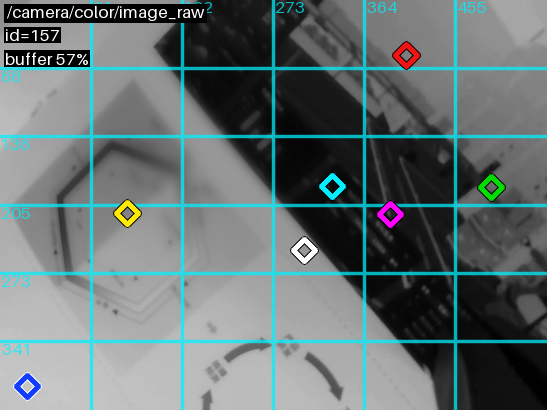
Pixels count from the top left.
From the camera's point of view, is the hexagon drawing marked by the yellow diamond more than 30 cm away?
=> no
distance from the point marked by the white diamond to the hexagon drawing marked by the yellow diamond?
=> ~5.7 cm
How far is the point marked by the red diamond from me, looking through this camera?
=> ~13.8 cm
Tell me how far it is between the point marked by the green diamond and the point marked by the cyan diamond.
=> ~3.9 cm
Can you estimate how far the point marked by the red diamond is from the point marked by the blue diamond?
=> ~15.1 cm
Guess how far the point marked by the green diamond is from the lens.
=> ~12.9 cm
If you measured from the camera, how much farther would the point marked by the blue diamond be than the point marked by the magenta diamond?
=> ~3.1 cm
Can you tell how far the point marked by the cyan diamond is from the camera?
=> ~14.0 cm
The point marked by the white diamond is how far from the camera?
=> ~14.1 cm
